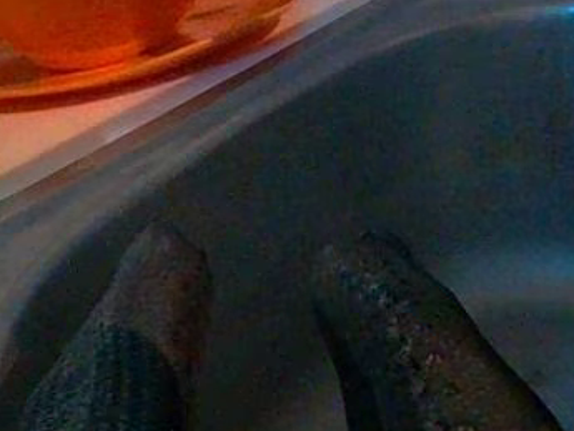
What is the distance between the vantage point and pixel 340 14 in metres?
0.38

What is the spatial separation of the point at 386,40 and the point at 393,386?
28.0 centimetres

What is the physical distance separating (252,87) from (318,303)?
0.22 m

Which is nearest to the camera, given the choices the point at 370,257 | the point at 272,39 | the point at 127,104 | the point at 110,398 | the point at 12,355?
the point at 110,398

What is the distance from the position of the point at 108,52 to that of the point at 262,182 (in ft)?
0.43

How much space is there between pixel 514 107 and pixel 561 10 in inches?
1.89

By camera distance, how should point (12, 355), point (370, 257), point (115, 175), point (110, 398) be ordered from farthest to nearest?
1. point (115, 175)
2. point (12, 355)
3. point (370, 257)
4. point (110, 398)

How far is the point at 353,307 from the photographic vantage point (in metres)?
0.08

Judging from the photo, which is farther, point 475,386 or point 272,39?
point 272,39

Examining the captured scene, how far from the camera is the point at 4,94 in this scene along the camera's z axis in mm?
323

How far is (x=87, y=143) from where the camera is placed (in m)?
0.27

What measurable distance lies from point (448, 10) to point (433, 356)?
0.30 metres

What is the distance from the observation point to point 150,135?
26.7cm

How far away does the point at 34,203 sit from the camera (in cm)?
22.4

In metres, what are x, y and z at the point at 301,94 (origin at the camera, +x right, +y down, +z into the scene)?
(0.006, -0.053, 0.295)

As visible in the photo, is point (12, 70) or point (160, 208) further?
point (12, 70)

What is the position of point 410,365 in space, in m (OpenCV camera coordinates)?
(0.012, 0.015, 0.070)

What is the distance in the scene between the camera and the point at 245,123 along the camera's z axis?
10.79 inches

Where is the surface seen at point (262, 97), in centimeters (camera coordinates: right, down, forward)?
(-1.2, -5.1, 28.8)

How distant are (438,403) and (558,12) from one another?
0.30 m

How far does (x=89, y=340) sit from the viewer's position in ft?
0.23

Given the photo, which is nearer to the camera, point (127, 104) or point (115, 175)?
point (115, 175)

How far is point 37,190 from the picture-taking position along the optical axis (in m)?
0.23
